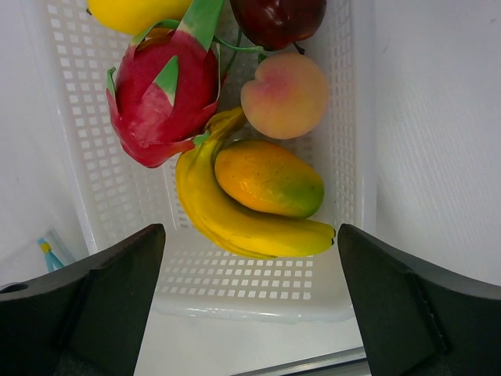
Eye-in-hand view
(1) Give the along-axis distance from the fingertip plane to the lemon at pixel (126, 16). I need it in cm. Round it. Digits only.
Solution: 21
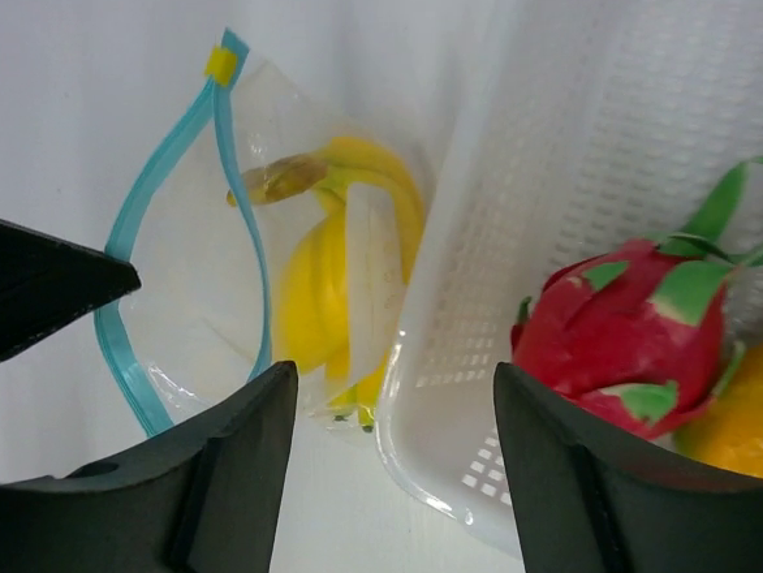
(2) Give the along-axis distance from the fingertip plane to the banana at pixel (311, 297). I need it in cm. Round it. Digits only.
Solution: 11
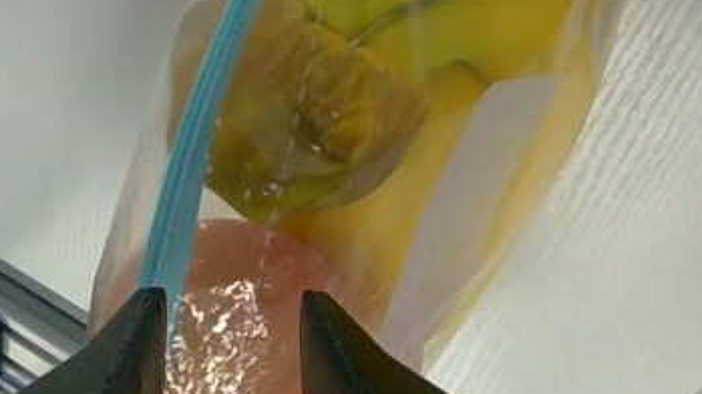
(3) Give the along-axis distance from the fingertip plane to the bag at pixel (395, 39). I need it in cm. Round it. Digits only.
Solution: 6
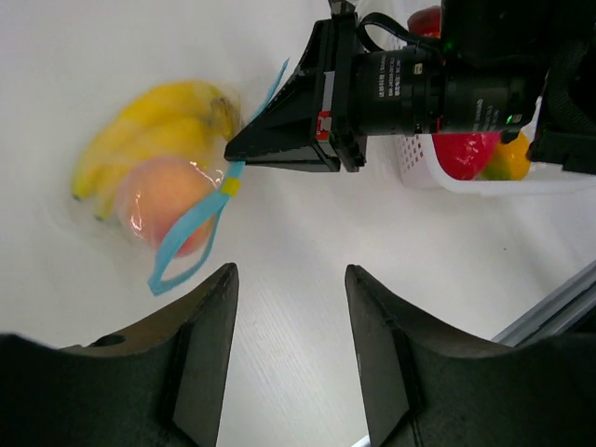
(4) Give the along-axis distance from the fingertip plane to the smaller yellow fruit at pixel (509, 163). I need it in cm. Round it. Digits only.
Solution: 28
